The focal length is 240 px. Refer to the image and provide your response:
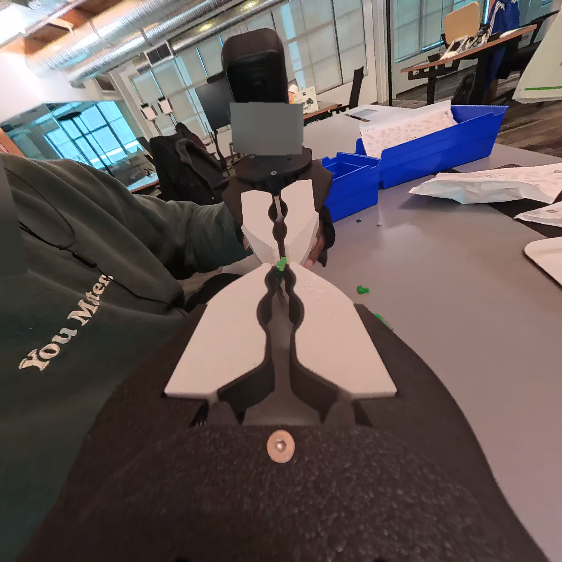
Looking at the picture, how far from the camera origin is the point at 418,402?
0.062 metres

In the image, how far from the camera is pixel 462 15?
7.265 ft

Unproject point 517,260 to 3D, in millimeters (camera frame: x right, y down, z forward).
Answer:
(328, -28, 328)

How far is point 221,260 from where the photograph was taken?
442 millimetres

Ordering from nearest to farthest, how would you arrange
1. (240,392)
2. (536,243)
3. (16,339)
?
(240,392)
(16,339)
(536,243)

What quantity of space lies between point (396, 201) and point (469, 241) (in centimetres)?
22.2

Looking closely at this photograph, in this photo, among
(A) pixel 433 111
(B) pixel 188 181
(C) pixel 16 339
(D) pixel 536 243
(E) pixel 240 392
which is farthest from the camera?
(B) pixel 188 181

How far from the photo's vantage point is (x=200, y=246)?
0.436 metres

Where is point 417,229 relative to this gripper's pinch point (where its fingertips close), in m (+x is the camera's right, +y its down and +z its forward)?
(0.263, -0.090, 0.310)

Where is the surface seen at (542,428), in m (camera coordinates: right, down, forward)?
(0.214, 0.120, 0.193)

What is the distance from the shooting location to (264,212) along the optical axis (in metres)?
0.186

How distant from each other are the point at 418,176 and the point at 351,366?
2.351 feet

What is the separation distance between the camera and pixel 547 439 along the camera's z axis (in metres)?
0.187

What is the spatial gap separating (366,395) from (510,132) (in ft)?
12.366

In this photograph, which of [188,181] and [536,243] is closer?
[536,243]

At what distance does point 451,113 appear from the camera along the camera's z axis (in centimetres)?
67.8

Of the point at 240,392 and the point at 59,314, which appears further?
the point at 59,314

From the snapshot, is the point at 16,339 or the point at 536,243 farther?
the point at 536,243

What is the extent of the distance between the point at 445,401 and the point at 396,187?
68.5cm

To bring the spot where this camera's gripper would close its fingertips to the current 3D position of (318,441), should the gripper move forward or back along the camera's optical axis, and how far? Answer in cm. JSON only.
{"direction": "back", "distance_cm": 9.4}

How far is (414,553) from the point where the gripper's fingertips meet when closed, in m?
0.121

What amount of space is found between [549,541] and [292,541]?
241 millimetres

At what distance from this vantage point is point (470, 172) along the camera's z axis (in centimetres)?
52.6

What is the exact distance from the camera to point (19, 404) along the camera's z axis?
177 mm

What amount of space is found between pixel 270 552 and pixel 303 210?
0.173m

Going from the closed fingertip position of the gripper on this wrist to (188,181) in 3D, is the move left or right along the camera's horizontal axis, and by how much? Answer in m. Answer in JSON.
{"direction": "left", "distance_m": 0.504}

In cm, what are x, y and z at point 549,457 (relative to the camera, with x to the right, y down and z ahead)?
(20.5, 13.4, 18.0)
